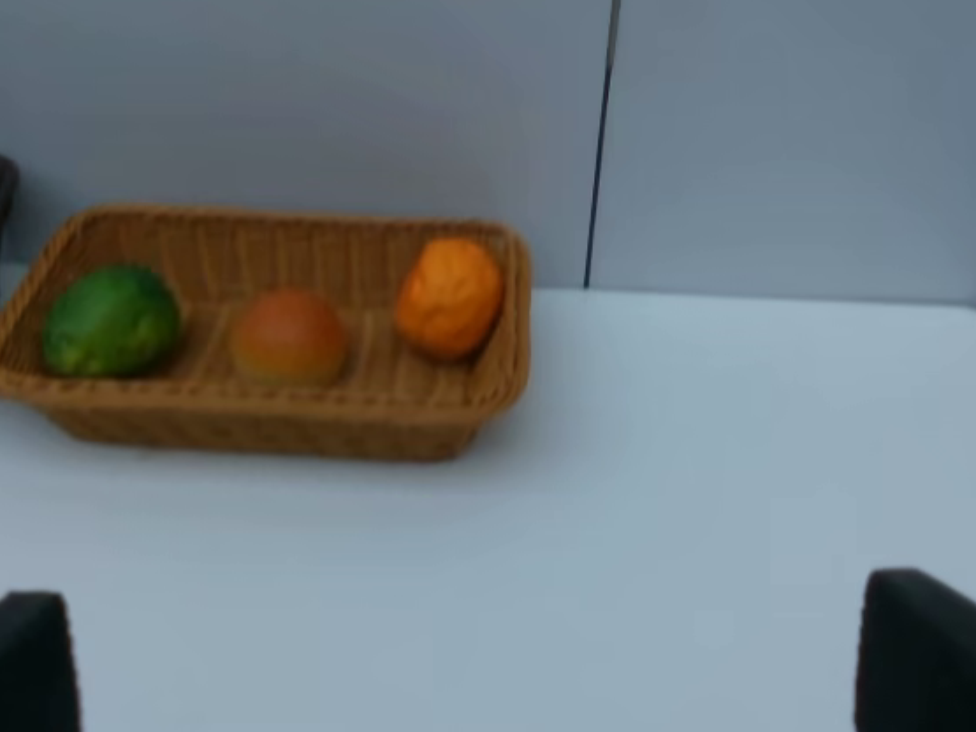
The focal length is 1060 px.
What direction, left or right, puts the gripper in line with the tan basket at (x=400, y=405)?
Left
